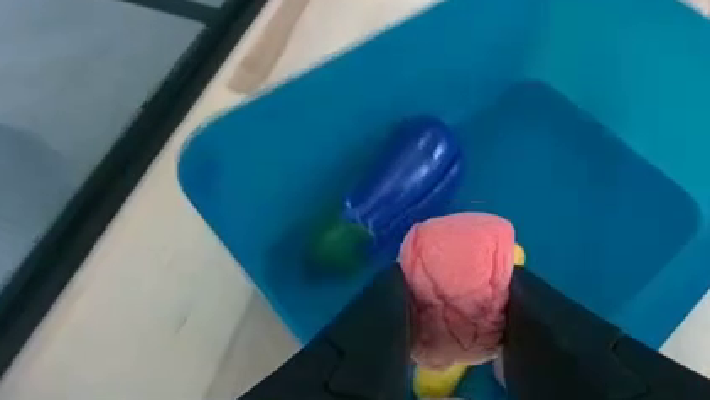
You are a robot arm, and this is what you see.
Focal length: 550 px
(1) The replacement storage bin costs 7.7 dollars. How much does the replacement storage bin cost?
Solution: The replacement storage bin costs 7.7 dollars.
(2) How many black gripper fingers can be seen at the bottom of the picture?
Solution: Two
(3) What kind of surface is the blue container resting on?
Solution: It is resting on a pale, wooden-looking surface.
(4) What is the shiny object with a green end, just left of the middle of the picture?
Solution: A toy eggplant
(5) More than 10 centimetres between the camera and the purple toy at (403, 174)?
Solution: Yes
